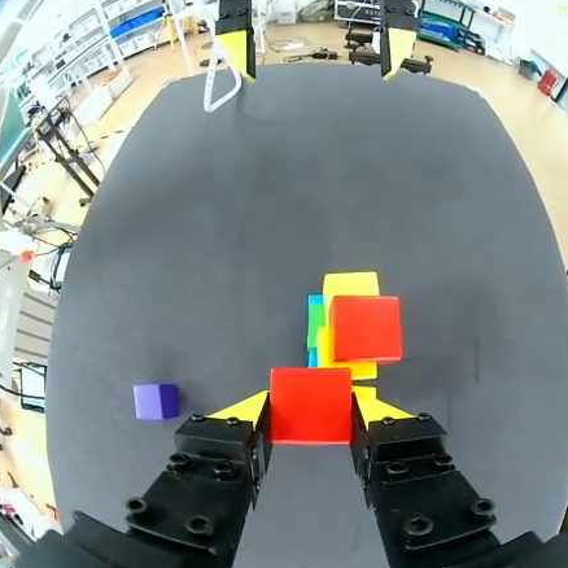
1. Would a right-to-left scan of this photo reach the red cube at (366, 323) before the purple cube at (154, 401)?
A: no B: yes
B
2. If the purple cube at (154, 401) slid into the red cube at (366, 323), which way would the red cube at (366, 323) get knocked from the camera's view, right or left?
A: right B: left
A
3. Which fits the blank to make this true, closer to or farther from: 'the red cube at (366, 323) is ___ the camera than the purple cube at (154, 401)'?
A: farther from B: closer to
B
